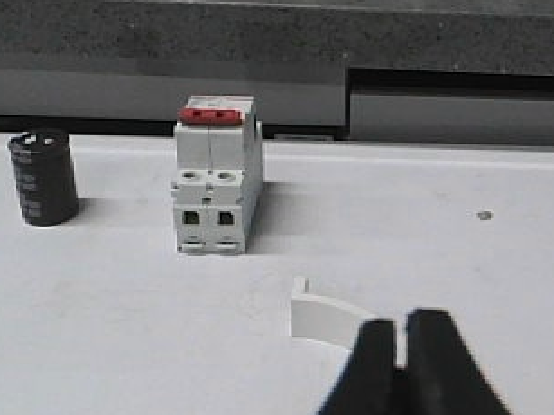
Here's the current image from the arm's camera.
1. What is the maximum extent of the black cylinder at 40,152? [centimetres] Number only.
5.1
